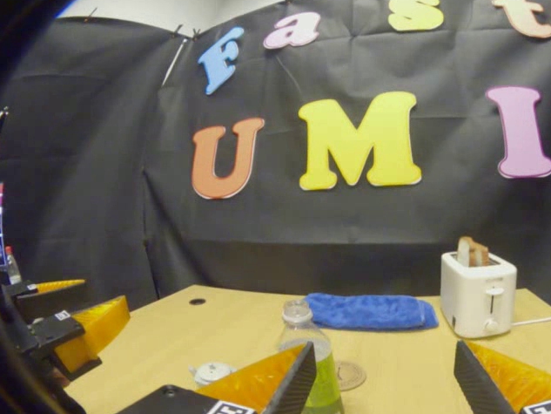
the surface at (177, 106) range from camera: 123.7 cm
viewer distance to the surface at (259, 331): 60.8 cm
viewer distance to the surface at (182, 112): 121.0 cm
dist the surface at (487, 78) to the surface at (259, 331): 99.7 cm
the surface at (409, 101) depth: 68.9 cm
